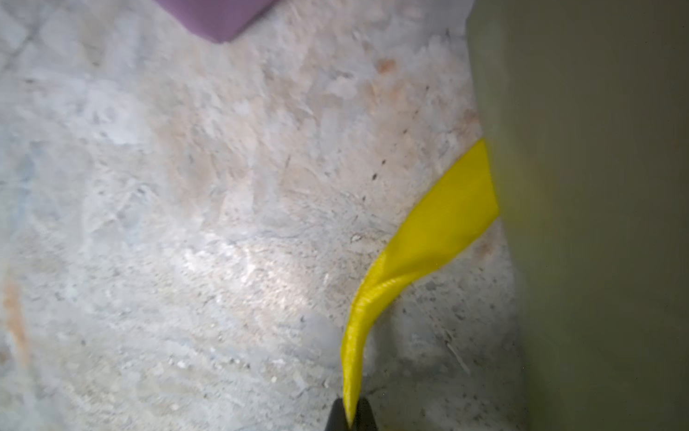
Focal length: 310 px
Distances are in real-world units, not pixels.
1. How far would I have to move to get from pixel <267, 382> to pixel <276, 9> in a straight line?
4.1 in
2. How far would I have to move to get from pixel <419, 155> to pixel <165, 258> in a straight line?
3.3 in
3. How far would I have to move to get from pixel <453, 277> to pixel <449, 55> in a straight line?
2.2 in
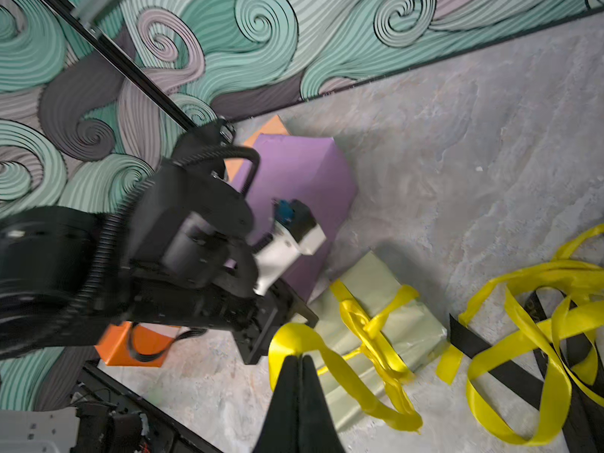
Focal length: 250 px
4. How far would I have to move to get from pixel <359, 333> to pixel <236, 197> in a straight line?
8.4 in
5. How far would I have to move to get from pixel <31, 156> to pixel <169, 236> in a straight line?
27.9 in
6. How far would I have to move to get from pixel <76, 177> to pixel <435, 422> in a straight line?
34.8 in
